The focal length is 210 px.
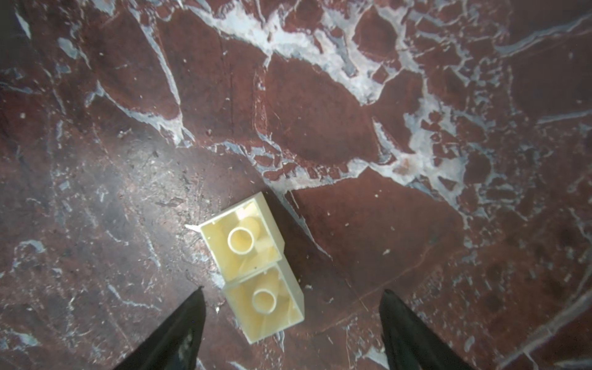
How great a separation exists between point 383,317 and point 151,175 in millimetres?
142

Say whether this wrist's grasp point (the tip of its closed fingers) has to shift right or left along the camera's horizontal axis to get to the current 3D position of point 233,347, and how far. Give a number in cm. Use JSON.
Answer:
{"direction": "left", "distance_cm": 3.8}

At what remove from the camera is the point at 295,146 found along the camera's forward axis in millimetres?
119

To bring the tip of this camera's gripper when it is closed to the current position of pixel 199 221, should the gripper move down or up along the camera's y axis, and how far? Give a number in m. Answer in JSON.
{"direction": "up", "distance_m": 0.028}

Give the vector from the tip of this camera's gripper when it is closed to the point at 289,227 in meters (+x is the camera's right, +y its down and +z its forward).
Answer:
(-0.001, -0.025, 0.029)

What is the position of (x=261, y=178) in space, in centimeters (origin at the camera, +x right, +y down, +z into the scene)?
(-1.8, -0.2, 12.2)

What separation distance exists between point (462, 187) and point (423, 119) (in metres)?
0.042

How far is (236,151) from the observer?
121mm

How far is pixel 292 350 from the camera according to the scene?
5.25 inches

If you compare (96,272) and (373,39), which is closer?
(373,39)

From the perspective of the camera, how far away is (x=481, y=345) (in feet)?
0.419

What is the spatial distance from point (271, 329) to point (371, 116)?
119mm

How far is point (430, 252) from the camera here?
12.3 centimetres

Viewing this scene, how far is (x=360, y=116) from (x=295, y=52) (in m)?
0.048

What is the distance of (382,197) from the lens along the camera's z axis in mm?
120

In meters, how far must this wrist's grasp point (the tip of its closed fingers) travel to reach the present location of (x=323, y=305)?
0.044

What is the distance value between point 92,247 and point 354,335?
0.173 metres

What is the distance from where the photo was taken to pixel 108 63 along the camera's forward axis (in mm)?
118

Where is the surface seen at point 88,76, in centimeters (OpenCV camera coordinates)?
(-11.7, -5.6, 11.9)

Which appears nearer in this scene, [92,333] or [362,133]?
[362,133]

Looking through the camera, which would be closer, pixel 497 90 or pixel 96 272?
pixel 497 90

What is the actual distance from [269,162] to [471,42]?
0.123 metres

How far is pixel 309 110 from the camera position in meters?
0.117

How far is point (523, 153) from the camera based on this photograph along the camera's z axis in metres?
0.115

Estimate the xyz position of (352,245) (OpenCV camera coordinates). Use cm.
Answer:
(3.7, 3.6, 12.4)
